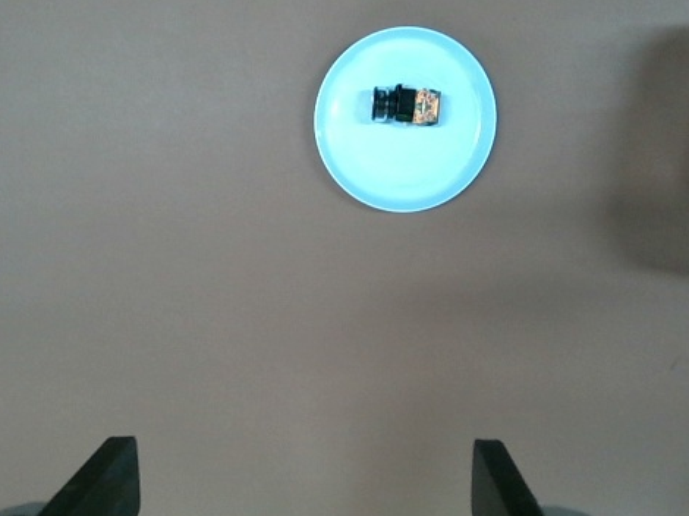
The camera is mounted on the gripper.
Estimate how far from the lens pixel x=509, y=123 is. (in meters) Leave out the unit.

0.597

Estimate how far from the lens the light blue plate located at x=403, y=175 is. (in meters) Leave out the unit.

0.605

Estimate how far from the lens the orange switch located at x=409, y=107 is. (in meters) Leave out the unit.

0.566

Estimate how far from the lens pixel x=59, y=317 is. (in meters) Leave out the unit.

0.658

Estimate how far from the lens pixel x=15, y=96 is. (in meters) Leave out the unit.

0.606

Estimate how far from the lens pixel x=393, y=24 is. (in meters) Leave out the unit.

0.580

